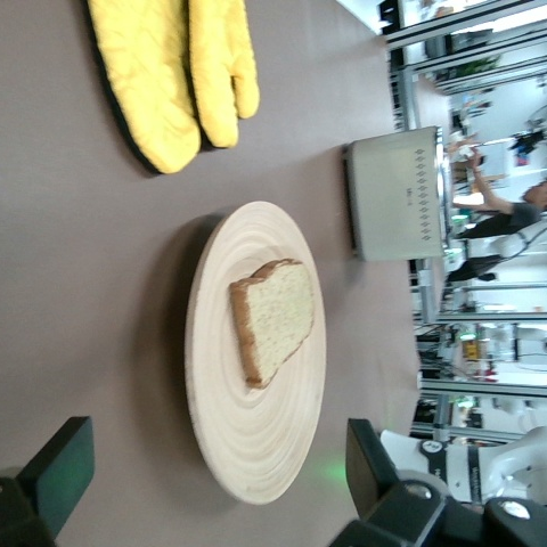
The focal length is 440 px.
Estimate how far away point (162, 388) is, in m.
0.370
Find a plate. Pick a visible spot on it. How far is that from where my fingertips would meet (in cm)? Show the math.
Where the fingertips would meet: at (219, 445), depth ≈ 16.4 cm
Plate: at (255, 446), depth ≈ 45.0 cm
Forward = object depth − fingertip depth = 45.0 − 16.4 = 28.6 cm
Right of the fingertips ≈ 1.9 cm
Down from the fingertips ≈ 10.9 cm
Total distance = √(forward² + right² + down²) = √(28.6² + 1.9² + 10.9²) = 30.7 cm
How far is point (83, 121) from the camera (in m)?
0.310
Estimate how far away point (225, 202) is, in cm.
47.6
